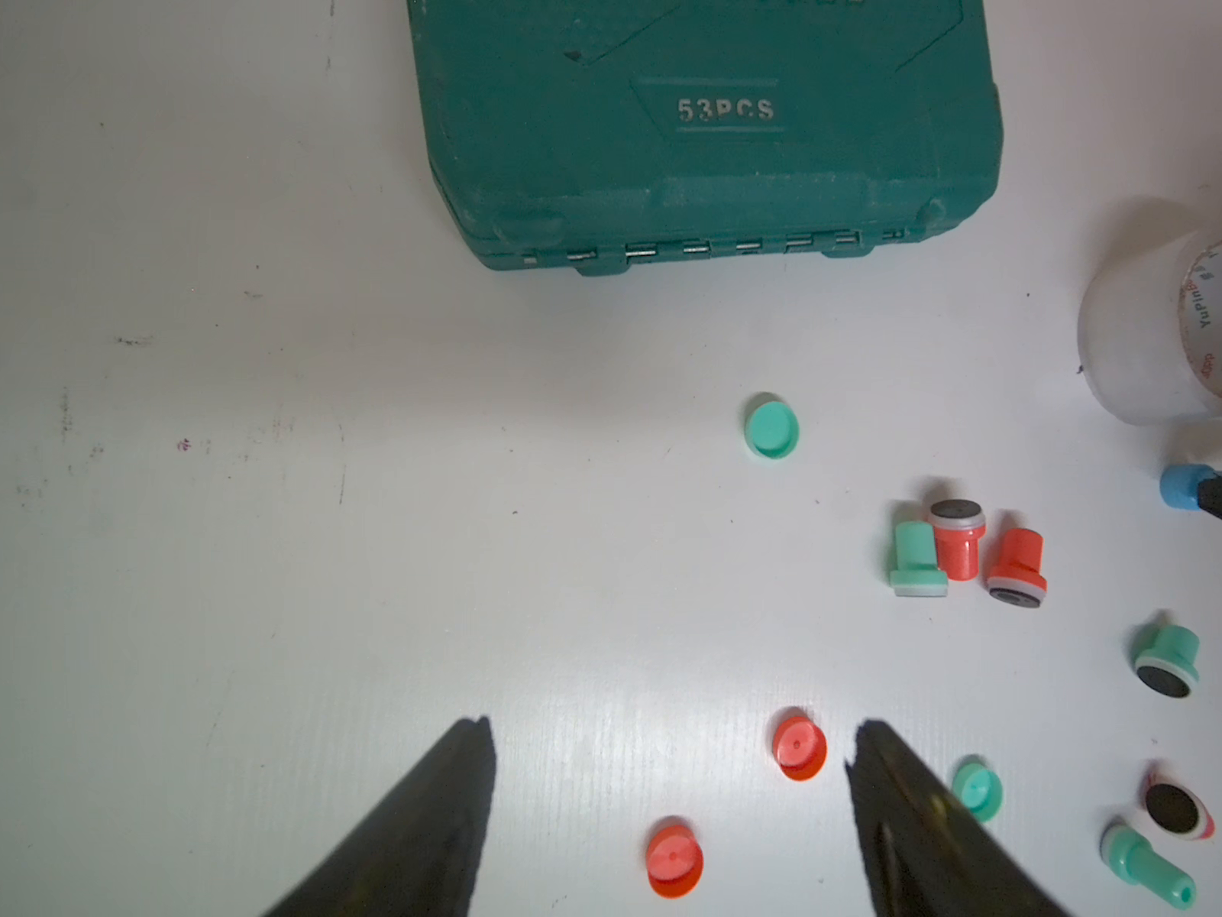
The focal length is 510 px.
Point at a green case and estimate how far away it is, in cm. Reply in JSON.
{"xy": [703, 134], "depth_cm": 19.6}
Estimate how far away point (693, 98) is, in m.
0.20
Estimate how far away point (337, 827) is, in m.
0.21
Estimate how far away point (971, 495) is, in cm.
28.4
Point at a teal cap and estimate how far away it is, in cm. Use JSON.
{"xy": [771, 429], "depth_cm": 25.6}
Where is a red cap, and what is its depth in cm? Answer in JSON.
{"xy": [799, 745], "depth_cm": 25.5}
